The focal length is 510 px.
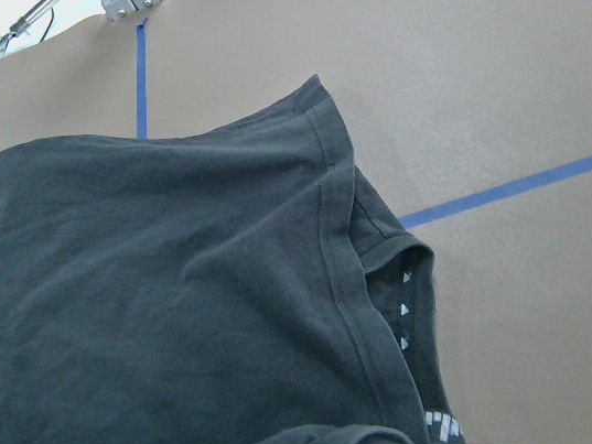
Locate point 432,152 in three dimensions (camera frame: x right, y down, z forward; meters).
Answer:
(0.098, -0.050, 0.367)

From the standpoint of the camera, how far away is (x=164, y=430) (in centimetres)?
30.1

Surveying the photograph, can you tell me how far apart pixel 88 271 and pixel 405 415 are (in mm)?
247

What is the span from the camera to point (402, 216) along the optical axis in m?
0.345

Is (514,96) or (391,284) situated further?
(514,96)

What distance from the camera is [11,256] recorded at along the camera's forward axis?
40.6 centimetres

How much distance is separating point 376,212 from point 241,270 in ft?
0.318

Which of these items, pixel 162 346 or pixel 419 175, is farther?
pixel 419 175

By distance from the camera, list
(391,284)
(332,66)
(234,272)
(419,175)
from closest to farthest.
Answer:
(391,284) → (234,272) → (419,175) → (332,66)

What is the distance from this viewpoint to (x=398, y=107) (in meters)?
0.398

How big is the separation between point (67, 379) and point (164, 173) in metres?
0.161

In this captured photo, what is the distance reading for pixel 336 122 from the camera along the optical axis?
1.218 ft

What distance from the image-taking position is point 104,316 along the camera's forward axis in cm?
35.4

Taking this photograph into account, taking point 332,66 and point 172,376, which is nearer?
point 172,376

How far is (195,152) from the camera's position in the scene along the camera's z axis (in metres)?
0.390

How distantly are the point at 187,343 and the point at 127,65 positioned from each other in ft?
1.093

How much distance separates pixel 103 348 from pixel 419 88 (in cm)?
30.3

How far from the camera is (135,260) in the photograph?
0.372m

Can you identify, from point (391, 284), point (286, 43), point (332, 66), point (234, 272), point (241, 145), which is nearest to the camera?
point (391, 284)

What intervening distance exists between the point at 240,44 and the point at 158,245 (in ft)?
0.762

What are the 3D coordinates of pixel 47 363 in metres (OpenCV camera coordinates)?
(-0.169, 0.096, 0.346)

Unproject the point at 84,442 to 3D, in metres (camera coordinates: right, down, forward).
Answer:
(-0.129, 0.134, 0.310)

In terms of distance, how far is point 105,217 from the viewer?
40.2 cm
